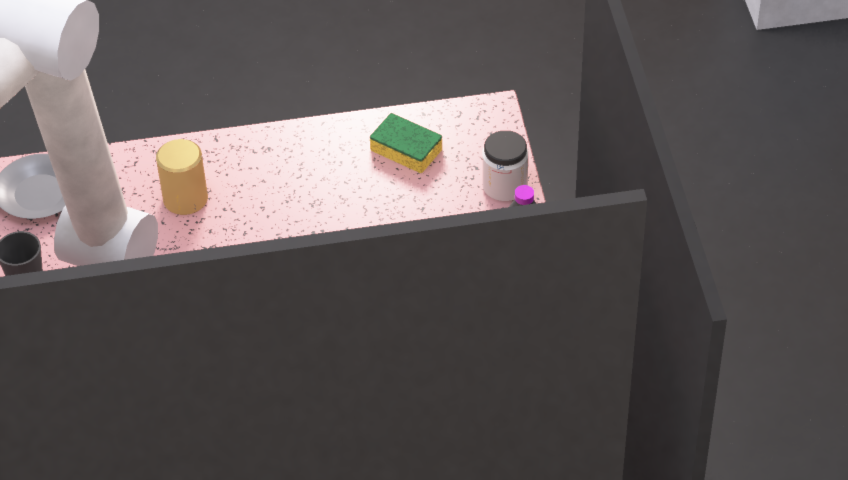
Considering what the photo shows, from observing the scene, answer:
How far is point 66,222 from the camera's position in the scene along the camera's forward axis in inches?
123.97

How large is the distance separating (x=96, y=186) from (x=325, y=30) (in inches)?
71.08

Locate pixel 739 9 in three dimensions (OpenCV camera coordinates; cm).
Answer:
(71.5, -52.3, 478.4)

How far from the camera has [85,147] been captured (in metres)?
2.949

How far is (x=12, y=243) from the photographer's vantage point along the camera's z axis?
130.15 inches

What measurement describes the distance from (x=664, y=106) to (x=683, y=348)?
5.082 ft

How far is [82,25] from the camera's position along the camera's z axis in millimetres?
2779

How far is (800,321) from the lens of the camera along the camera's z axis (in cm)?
418.8

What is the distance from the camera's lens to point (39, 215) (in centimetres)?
343.4

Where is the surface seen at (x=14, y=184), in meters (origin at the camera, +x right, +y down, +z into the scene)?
(-0.678, -0.092, 3.495)

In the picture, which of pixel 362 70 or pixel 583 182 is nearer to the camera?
pixel 583 182

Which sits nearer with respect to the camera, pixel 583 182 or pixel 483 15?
pixel 583 182

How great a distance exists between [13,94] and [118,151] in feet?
2.498

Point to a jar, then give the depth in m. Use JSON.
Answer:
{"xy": [504, 164], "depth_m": 3.389}

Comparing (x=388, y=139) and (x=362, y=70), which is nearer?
(x=388, y=139)

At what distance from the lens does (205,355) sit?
276.9 cm

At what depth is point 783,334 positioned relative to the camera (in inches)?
164.07

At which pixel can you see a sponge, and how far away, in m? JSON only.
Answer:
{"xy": [406, 142], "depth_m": 3.501}

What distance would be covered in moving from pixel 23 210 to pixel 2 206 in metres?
0.035
